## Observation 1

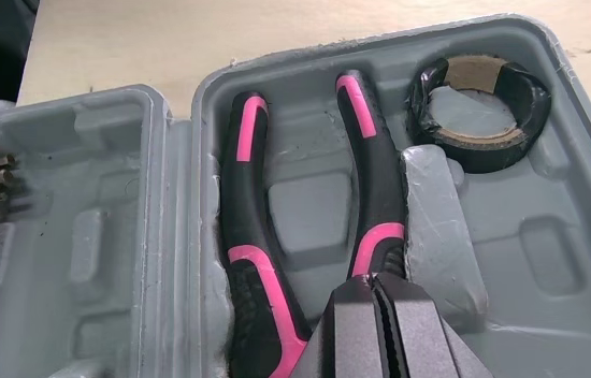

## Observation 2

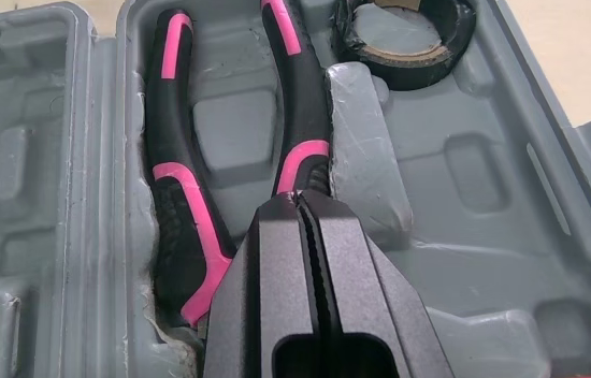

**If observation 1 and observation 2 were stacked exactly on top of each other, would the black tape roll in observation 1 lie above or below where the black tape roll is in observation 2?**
below

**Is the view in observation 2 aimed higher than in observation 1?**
no

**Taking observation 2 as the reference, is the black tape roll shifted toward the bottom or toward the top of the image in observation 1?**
toward the bottom

